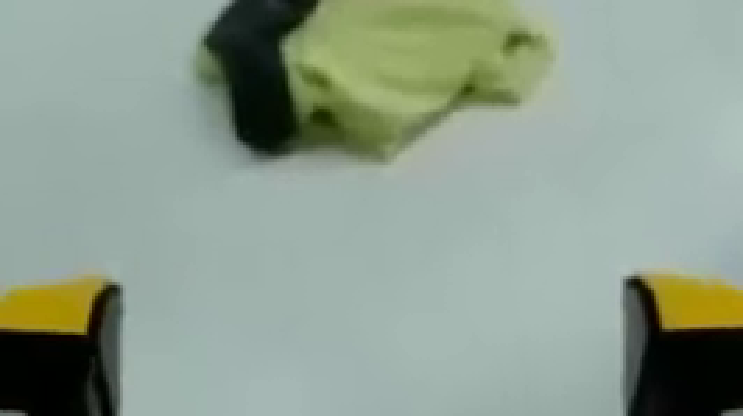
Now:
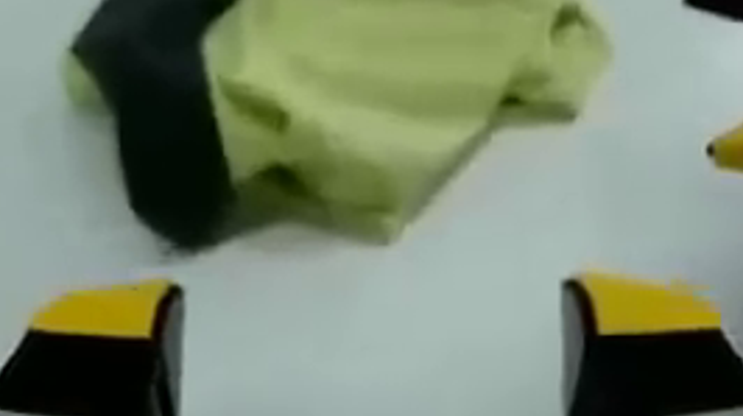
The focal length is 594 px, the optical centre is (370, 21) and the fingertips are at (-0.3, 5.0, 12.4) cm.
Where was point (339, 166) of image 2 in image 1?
[358, 113]
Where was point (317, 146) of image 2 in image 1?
[346, 101]
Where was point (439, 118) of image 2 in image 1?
[423, 94]
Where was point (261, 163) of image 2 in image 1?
[313, 108]
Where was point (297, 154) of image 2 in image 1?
[334, 104]
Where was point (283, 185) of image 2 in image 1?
[323, 122]
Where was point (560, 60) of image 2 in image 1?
[508, 66]
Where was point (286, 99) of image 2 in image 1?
[331, 74]
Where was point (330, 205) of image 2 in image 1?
[349, 134]
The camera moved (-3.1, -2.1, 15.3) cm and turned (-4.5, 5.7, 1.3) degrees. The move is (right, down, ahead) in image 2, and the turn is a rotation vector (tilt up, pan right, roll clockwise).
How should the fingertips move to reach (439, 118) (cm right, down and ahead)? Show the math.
Same point in image 1: (423, 94)
Lens distortion: small
Corrected for the turn = (423, 94) rotated by (4.5, -5.7, -1.3) degrees = (365, 46)
Shift in x = 365 − 439 = -74 px
Pixels from centre = 365 − 370 = -5 px
Depth = (focal length × move right − pixels from centre × move ahead) / shift = (594 × (-3.1) − (-5) × 15.3) / (-74) = (-1841.4 − (-76.5)) / (-74) = -1764.9 / (-74) = 23.9 cm
Right of the camera = (x − centre x) × depth / focal length = (439 − 370) × 23.9 / 594 = 2.8 cm
Down from the camera = (y − centre y) × depth / focal length = (118 − 21) × 23.9 / 594 = 3.9 cm
Offset = (right, down, depth) − fingertips = (2.8, 3.9, 23.9) − (-0.3, 5.0, 12.4) = (3.1, -1.1, 11.5) cm
Between the fingers? no
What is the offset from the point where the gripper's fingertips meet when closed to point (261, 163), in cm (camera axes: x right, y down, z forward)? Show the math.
Same point in image 1: (313, 108)
Lens distortion: small
Corrected for the turn = (313, 108) rotated by (4.5, -5.7, -1.3) degrees = (255, 64)
Shift in y = 64 − 163 = -99 px
Pixels from centre = 64 − 21 = 43 px
Depth = (focal length × move down − pixels from centre × move ahead) / shift = (594 × (-2.1) − 43 × 15.3) / (-99) = (-1247.4 − 657.9) / (-99) = -1905.3 / (-99) = 19.2 cm
Right of the camera ≈ -3.7 cm
Down from the camera ≈ 4.8 cm
Offset = (right, down, depth) − fingertips = (-3.7, 4.8, 19.2) − (-0.3, 5.0, 12.4) = (-3.4, -0.2, 6.8) cm
Between the fingers? no
